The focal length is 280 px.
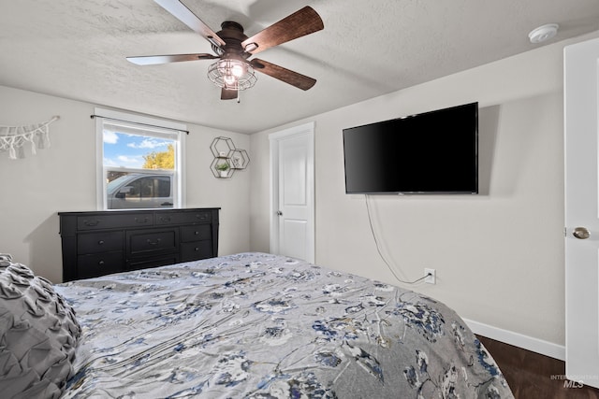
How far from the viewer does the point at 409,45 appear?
200cm

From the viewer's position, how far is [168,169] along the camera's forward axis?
381 centimetres

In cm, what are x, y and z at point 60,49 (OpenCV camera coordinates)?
(-176, -110, 203)

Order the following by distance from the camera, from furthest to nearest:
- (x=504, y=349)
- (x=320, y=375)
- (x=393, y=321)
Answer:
(x=504, y=349)
(x=393, y=321)
(x=320, y=375)

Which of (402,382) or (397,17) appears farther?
(397,17)

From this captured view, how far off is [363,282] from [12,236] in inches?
132

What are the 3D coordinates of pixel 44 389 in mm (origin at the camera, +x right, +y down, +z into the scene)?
(-647, 482, 698)

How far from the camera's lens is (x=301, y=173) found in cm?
387

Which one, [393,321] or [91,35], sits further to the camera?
[91,35]

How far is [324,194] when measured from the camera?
140 inches

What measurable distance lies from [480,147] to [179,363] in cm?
258

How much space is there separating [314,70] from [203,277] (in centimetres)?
187

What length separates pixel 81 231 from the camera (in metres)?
2.73

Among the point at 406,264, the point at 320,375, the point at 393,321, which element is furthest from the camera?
the point at 406,264

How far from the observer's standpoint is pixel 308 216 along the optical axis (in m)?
3.76

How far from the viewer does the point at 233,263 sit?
2092mm

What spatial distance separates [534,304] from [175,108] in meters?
3.95

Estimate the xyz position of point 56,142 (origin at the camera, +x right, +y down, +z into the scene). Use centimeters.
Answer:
(-256, -60, 290)

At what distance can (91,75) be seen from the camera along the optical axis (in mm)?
2420

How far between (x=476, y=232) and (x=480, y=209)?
0.19m

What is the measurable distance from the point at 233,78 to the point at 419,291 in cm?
251

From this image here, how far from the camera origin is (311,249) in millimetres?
3695

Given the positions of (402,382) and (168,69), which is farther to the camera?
(168,69)
